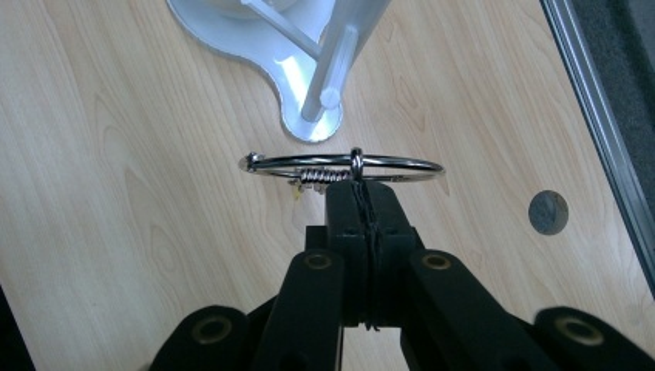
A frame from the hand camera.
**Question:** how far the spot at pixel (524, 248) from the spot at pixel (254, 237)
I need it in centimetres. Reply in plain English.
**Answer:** The straight-line distance between the spot at pixel (524, 248) and the spot at pixel (254, 237) is 28.5 centimetres.

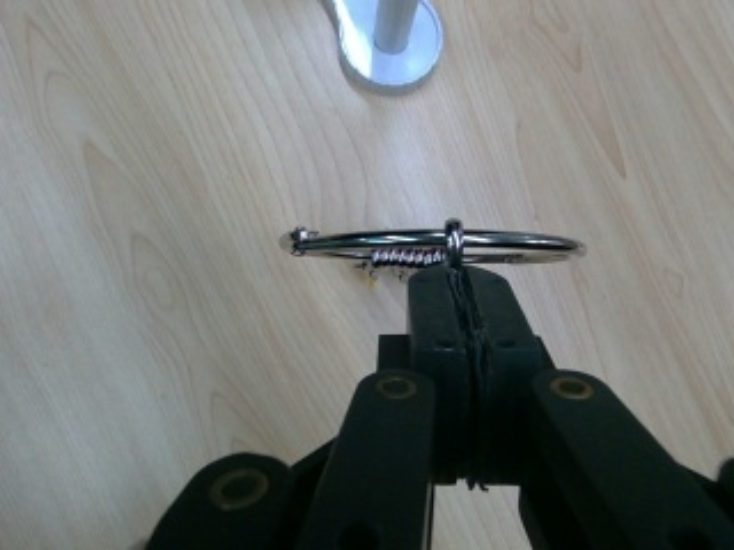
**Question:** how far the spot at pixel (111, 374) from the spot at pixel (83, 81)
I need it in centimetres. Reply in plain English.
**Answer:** The straight-line distance between the spot at pixel (111, 374) and the spot at pixel (83, 81) is 15.9 centimetres.

